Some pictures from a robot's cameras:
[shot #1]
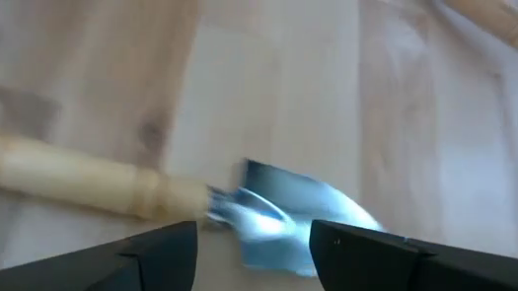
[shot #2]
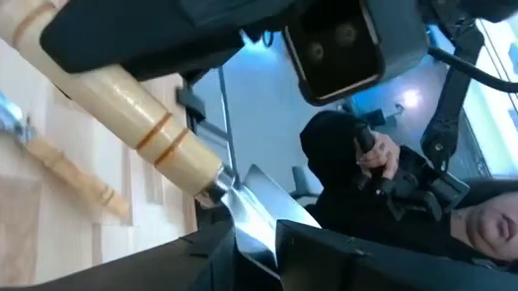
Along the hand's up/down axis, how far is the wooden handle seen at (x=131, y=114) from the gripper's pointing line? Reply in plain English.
The gripper-frame vertical offset from the gripper line to the wooden handle seen at (x=131, y=114) comes out to 4.1 cm up.
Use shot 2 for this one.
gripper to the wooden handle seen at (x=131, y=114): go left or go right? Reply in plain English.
The wooden handle seen at (x=131, y=114) is positioned to the gripper's left.
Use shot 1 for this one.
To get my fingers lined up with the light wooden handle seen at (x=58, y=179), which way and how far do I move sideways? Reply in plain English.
In the left-right direction, the light wooden handle seen at (x=58, y=179) is displaced from the claw by 6.9 cm to the left.
